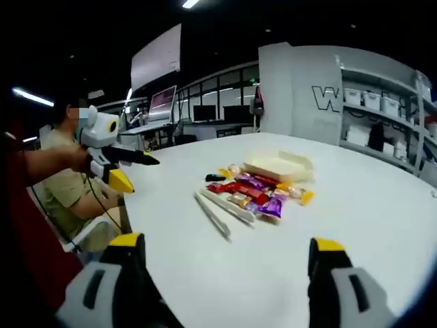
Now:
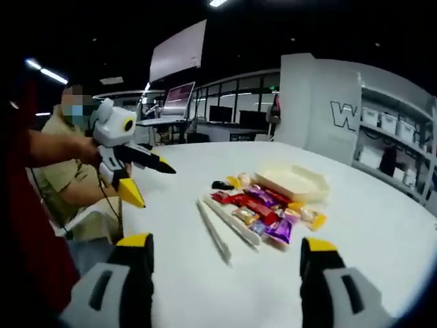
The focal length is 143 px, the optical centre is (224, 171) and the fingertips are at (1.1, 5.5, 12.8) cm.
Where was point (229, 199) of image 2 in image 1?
[223, 187]
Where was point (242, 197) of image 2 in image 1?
[234, 185]
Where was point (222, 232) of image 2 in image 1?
[221, 216]
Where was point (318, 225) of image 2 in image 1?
[307, 200]
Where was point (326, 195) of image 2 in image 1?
[312, 174]
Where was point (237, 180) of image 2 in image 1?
[227, 171]
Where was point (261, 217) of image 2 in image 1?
[253, 199]
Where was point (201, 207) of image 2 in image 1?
[198, 198]
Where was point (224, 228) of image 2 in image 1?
[221, 212]
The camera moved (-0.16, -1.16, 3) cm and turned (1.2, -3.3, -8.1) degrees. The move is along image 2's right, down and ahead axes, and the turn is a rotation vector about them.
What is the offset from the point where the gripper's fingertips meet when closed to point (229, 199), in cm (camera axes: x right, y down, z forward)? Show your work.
Same point in image 1: (223, 187)
Lens distortion: small
With the camera's turn undone = (223, 187) rotated by (-1.2, 3.3, 8.1) degrees = (229, 190)
Shift in y = 190 − 199 = -9 px, too small to triangulate
Estimated depth ≈ 26.4 cm
Right of the camera = (x − centre x) × depth ÷ focal length = (229 − 224) × 26.4 ÷ 143 = 0.9 cm
Down from the camera = (y − centre y) × depth ÷ focal length = (199 − 171) × 26.4 ÷ 143 = 5.2 cm
From the fingertips = (right, down, depth) − fingertips = (0.9, 5.2, 26.4) − (1.1, 5.5, 12.8) = (-0.2, -0.3, 13.6) cm
Would closing now pinch that exact spot? no
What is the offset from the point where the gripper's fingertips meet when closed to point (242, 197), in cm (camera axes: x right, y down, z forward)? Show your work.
Same point in image 1: (234, 185)
Lens distortion: small
With the camera's turn undone = (234, 185) rotated by (-1.2, 3.3, 8.1) degrees = (240, 190)
Shift in y = 190 − 197 = -7 px, too small to triangulate
Estimated depth ≈ 26.3 cm
Right of the camera = (x − centre x) × depth ÷ focal length = (242 − 224) × 26.3 ÷ 143 = 3.3 cm
Down from the camera = (y − centre y) × depth ÷ focal length = (197 − 171) × 26.3 ÷ 143 = 4.8 cm
From the fingertips = (right, down, depth) − fingertips = (3.3, 4.8, 26.3) − (1.1, 5.5, 12.8) = (2.2, -0.7, 13.5) cm
Would closing now pinch that exact spot? no
